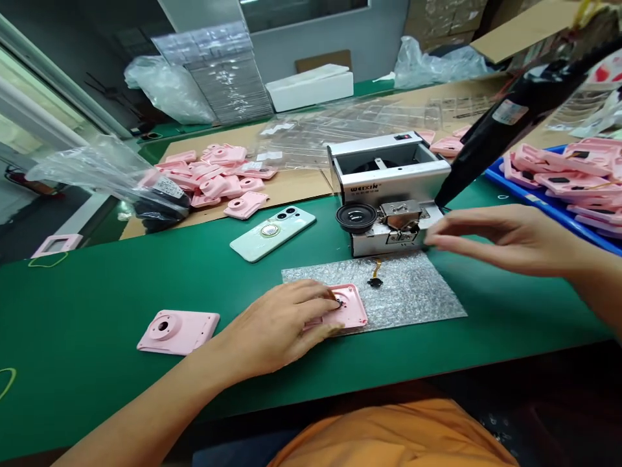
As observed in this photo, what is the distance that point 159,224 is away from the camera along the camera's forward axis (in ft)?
1.51

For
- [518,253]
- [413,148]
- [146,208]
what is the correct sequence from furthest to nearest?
[146,208] → [413,148] → [518,253]

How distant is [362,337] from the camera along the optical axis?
237mm

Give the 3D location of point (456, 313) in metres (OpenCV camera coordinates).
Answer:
(0.180, 0.130, 0.239)

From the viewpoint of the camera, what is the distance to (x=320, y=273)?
0.30m

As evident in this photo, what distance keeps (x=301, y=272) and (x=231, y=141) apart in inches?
29.33

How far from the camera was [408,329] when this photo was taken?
24.0cm

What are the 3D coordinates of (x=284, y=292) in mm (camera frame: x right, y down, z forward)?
(-30, 90, 232)

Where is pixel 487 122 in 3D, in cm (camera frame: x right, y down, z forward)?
(15.7, -13.1, 17.7)

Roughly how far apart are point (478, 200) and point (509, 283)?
0.791 feet

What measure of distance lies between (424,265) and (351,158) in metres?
0.23

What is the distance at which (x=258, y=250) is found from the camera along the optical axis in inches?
13.96

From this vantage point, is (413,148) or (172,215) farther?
(172,215)

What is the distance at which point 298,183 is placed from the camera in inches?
19.53

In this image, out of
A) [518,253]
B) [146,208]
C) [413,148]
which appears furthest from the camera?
[146,208]

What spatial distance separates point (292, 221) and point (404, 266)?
0.22 meters

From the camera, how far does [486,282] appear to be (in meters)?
0.28

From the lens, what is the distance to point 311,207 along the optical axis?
41.9 cm

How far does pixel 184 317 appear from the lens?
28.6 cm

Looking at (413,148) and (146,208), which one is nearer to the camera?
(413,148)

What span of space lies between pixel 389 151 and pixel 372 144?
2.7 centimetres

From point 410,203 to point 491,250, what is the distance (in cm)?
11.0
